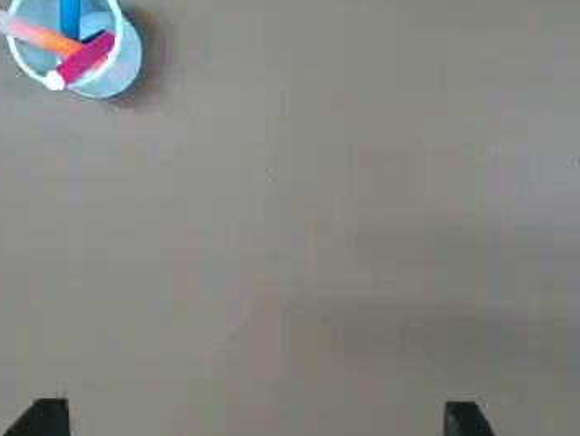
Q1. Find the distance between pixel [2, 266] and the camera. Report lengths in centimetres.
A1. 60.5

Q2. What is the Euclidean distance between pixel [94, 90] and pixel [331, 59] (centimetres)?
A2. 21.7

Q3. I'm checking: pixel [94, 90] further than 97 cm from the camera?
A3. Nope.

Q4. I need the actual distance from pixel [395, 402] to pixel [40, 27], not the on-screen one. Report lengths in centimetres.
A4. 46.6

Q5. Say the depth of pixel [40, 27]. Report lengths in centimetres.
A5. 50.4

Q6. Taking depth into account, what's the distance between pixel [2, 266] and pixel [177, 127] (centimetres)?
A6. 21.3

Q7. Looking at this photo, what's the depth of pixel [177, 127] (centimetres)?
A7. 59.7

